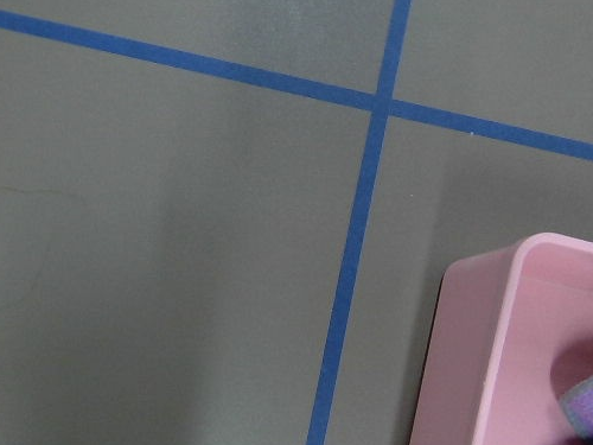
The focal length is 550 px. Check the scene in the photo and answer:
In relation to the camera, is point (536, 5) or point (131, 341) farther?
point (536, 5)

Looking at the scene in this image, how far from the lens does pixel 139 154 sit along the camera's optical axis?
312 millimetres

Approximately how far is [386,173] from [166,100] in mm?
134

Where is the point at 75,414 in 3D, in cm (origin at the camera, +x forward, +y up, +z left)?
(30.0, -10.7, 12.3)

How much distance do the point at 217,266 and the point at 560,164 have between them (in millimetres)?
214

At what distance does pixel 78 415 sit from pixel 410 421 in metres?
0.188

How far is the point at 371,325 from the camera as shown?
1.041ft

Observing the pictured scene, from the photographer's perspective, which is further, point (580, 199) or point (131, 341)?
point (580, 199)

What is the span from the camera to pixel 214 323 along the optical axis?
0.310 meters

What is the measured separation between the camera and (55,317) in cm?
30.3

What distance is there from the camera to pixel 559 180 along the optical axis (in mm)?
333

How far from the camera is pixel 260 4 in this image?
32.4 centimetres

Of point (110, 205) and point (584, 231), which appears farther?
point (584, 231)

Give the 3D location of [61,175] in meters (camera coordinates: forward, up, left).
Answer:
(0.308, 0.027, 0.132)

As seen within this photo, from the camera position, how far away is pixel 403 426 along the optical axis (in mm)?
315

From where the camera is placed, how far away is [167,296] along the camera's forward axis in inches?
12.15

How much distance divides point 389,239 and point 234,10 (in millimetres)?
161

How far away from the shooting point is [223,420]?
1.006 ft

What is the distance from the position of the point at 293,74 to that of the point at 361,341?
16.0 centimetres

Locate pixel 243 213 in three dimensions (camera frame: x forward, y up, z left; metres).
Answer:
(0.315, 0.005, 0.030)

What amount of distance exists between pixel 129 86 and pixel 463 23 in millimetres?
200
